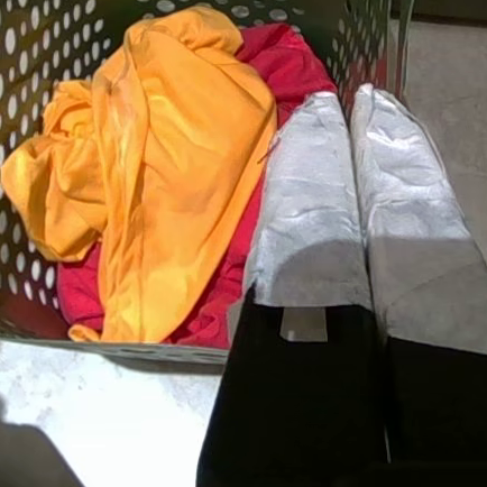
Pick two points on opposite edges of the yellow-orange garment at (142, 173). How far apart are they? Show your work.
True size ~ 17.9 cm
Edges: (46, 106), (231, 235)
Size in pixels = sqrt((231 - 46)**2 + (235 - 106)**2) = 226 px
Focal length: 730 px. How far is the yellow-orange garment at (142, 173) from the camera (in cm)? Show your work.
Depth = focal length * true size / size in pixels = 730 * 17.9 / 226 = 57.8 cm
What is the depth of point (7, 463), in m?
0.610
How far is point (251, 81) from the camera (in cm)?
58.9
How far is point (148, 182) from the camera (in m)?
0.560
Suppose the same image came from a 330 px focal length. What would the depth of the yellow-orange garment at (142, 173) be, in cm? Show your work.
Depth = focal length * true size / size in pixels = 330 * 17.9 / 226 = 26.1 cm
